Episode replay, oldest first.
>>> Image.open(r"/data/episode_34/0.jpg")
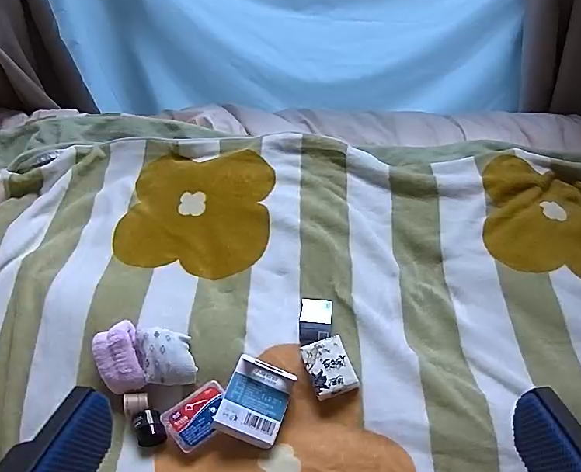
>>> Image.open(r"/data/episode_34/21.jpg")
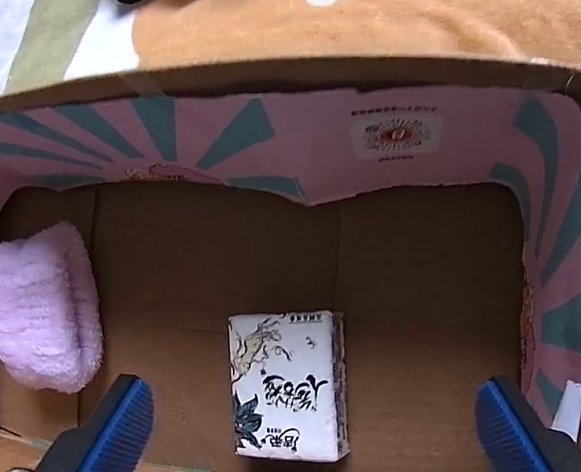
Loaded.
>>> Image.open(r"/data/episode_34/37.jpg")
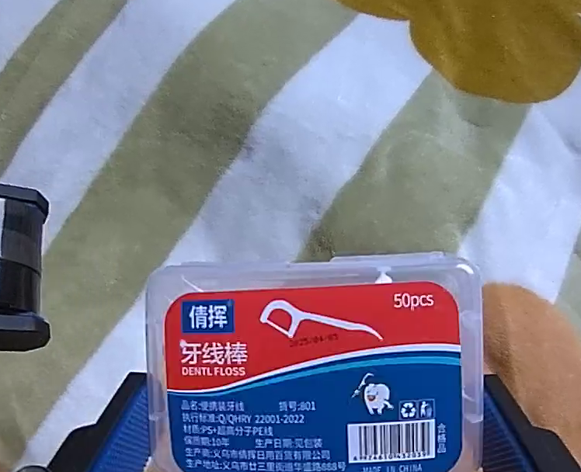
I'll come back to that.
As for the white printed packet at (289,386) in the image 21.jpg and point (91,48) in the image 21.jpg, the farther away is point (91,48) in the image 21.jpg.
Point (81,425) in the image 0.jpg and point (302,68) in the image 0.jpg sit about 107.3 cm from each other.
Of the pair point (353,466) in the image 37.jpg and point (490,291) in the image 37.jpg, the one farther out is point (490,291) in the image 37.jpg.
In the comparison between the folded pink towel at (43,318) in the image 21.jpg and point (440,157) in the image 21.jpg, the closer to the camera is point (440,157) in the image 21.jpg.
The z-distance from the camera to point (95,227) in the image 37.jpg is 28.1 cm.
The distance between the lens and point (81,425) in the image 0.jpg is 9.5 cm.
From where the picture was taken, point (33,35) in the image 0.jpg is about 91.2 cm away.
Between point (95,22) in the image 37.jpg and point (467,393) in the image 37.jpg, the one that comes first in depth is point (467,393) in the image 37.jpg.
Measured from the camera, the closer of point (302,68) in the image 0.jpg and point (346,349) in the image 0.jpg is point (346,349) in the image 0.jpg.
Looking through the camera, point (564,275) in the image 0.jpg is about 58.4 cm away.
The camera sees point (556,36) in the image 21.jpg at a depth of 19.8 cm.
